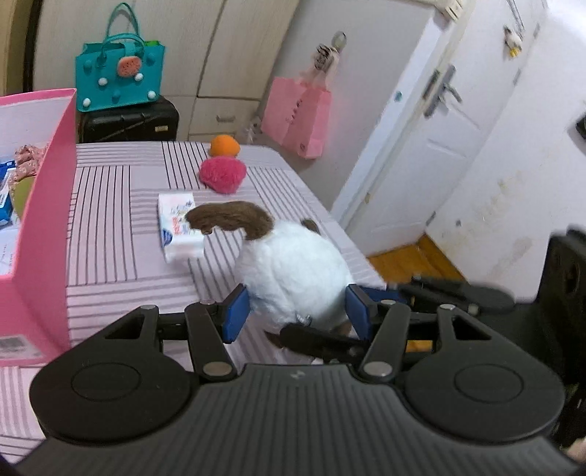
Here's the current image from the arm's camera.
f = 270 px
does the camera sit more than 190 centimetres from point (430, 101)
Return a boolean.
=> False
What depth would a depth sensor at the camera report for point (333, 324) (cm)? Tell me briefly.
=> About 15.1 centimetres from the camera.
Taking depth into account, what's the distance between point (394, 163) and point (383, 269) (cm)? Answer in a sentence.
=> It comes to 68.1 centimetres.
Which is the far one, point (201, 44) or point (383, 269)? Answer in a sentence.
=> That's point (383, 269).
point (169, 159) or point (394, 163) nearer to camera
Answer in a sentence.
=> Point (169, 159) is in front.
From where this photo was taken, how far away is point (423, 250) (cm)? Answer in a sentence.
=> It's 171.5 centimetres away.
